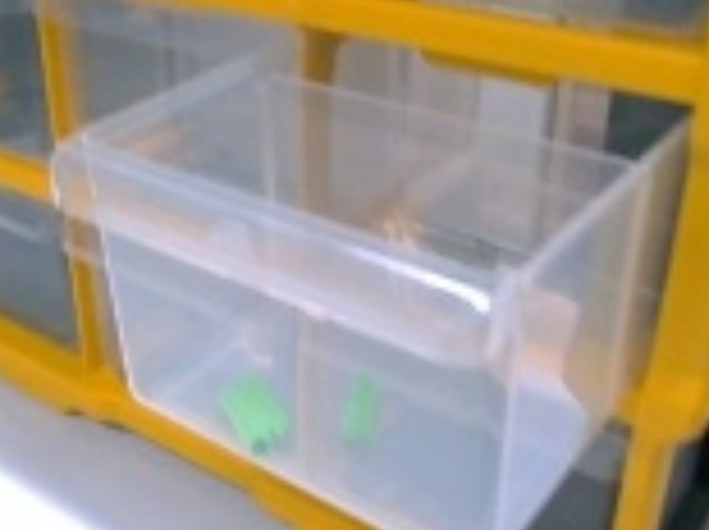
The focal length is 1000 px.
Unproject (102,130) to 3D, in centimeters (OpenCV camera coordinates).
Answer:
(-6.2, -3.3, 24.0)

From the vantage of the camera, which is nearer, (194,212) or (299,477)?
(194,212)

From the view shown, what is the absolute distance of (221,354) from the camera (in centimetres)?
24.4

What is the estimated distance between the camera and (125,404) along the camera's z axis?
16.81 inches

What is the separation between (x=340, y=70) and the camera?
0.30 meters

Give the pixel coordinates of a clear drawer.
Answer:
(363,312)

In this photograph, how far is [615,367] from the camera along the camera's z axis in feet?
0.83

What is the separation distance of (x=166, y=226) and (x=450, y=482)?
0.269 ft

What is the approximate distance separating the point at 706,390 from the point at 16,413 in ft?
1.02

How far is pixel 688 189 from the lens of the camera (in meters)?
0.24

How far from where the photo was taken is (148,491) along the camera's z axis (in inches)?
16.12

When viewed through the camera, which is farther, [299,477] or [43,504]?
[43,504]

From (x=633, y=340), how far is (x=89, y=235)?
22.6cm

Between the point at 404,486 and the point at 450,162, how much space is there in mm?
88

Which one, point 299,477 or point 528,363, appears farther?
point 299,477

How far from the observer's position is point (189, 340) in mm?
249

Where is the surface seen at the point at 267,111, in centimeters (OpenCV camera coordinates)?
(-2.5, -4.4, 28.7)

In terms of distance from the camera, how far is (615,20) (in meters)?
0.25
